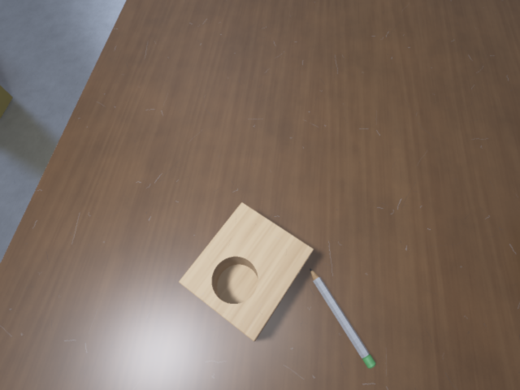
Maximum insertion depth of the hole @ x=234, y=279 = 1.2 in
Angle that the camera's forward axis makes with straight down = 25 deg
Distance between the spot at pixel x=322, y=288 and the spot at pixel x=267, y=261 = 2.3 in
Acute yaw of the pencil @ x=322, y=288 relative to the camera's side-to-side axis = 60 deg
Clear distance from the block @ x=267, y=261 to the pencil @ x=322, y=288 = 0.2 in
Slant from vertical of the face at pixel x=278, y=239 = 90 deg
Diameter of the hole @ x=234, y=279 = 1.4 in
